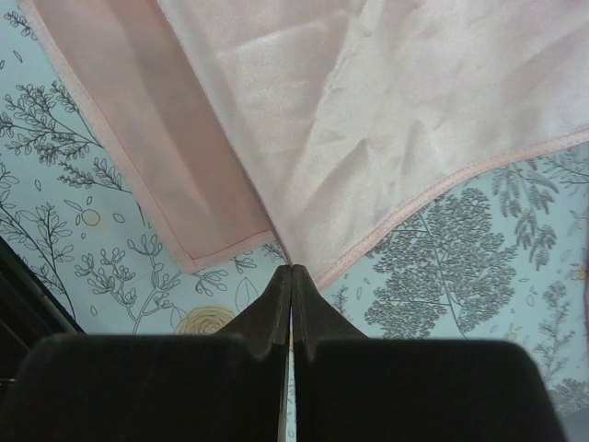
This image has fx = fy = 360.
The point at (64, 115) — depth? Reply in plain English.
The camera depth at the point at (64, 115) is 16.7 centimetres.
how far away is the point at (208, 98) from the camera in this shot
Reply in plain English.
The camera sees the point at (208, 98) at a depth of 16.8 centimetres.
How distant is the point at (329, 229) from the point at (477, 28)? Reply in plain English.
Between the point at (477, 28) and the point at (329, 229), the distance is 12.4 centimetres.
